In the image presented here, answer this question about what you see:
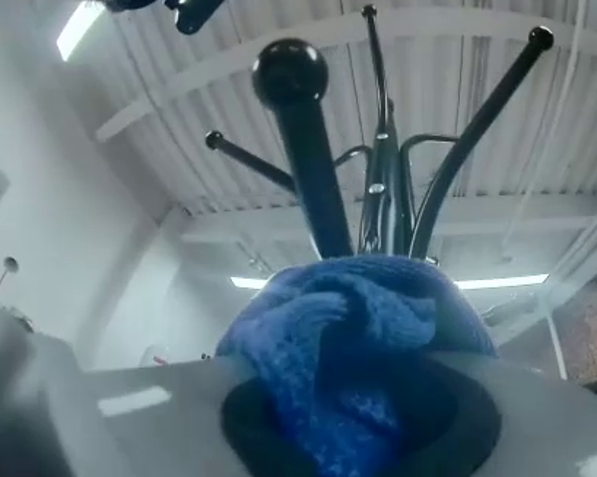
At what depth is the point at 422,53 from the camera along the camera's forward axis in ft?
3.266

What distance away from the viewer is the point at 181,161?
99.39 inches

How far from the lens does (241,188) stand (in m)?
2.632

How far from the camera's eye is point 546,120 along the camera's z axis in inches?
33.88

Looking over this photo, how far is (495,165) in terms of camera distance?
4.467 ft

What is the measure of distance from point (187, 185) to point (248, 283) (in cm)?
150.9

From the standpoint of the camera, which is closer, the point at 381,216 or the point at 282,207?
the point at 381,216

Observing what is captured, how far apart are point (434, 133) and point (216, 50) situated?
1857 millimetres

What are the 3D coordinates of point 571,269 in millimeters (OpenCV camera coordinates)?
(3518, 521, 1476)

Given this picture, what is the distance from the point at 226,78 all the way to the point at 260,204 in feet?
4.816

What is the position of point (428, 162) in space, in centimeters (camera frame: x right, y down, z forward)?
(109.8, -67.0, 161.2)

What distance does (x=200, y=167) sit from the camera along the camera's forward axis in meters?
2.526

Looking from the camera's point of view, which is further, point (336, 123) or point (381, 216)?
point (336, 123)

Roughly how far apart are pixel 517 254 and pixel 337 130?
9.148 ft

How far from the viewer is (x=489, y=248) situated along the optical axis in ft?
6.970

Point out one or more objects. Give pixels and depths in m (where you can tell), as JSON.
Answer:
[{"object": "cloth", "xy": [351, 344]}, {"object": "pole", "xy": [387, 197], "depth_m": 0.140}]

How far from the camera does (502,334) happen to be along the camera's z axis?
3219 millimetres

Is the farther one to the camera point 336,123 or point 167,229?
point 167,229
